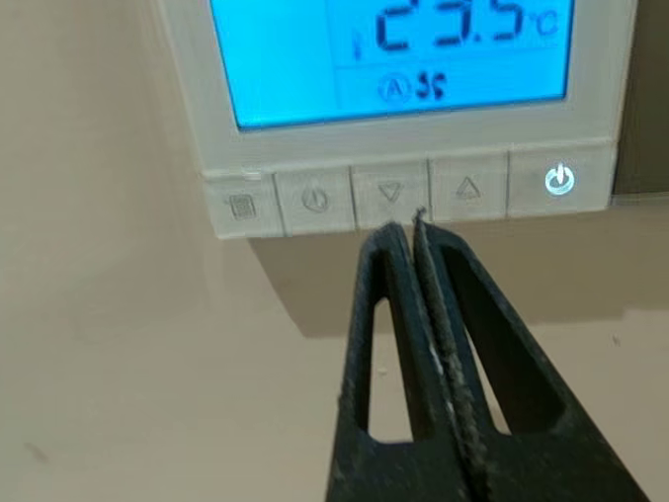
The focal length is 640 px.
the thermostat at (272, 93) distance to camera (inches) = 5
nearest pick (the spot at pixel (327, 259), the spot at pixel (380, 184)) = spot at pixel (380, 184)
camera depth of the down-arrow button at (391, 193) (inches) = 5
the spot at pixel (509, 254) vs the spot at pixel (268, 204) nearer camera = spot at pixel (268, 204)
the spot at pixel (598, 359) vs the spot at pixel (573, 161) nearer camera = spot at pixel (573, 161)
